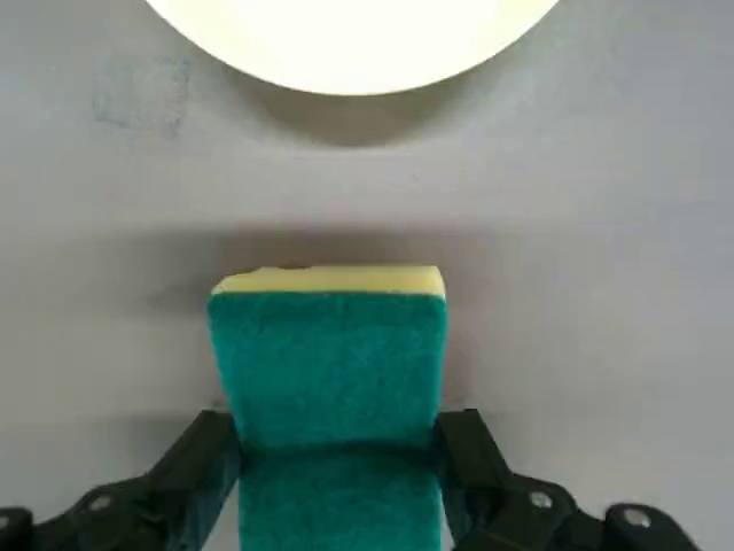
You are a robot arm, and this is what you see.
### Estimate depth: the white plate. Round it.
About 13 cm

